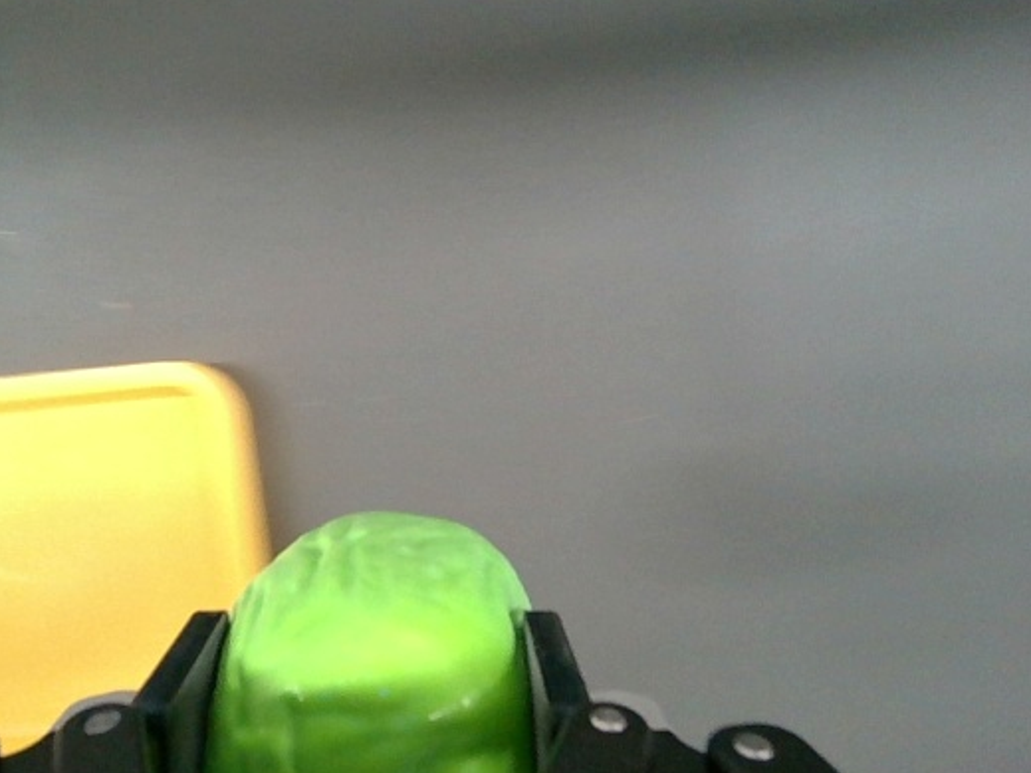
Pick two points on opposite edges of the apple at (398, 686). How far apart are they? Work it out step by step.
Real size ≈ 5.3 cm
Edges: (217, 686), (526, 686)
Size in pixels = 526 - 217 = 309 px
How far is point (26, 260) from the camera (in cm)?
46.4
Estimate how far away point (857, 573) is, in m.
0.489
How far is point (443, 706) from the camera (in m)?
0.117
